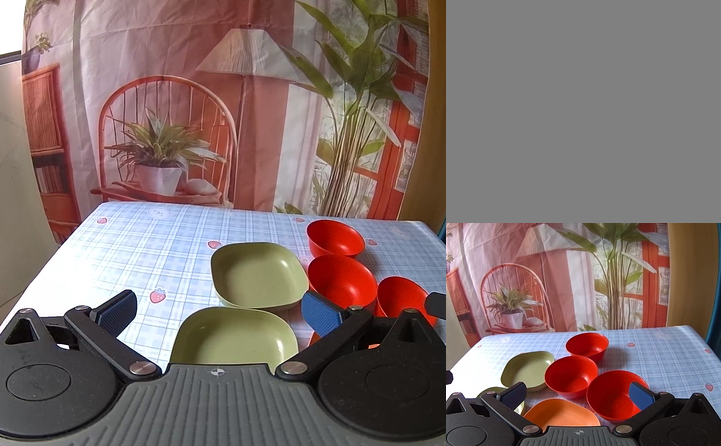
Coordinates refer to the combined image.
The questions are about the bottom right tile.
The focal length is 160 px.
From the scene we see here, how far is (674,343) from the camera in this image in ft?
1.553

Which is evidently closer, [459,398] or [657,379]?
[459,398]

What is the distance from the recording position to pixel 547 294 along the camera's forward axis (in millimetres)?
679

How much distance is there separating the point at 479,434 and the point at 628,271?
24.52 inches

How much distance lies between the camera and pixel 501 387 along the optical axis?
33.9 centimetres

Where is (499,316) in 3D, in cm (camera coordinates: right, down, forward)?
(-45.6, -10.7, 78.4)

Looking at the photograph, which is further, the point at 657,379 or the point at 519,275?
the point at 519,275

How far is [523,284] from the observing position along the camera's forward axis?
2.182 ft

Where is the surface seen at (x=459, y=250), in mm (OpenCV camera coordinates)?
(-708, -507, 610)

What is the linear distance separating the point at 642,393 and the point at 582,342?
1.277ft

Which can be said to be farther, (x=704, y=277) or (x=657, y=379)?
(x=704, y=277)

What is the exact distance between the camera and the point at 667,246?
0.467 m

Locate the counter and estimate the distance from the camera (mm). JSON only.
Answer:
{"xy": [670, 354], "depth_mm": 427}

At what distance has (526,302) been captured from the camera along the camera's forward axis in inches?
27.95

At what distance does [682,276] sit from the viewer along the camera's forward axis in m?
0.517

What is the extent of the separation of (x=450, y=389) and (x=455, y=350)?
2.766 ft

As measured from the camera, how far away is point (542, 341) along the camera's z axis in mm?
586

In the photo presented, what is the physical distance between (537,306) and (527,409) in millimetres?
508
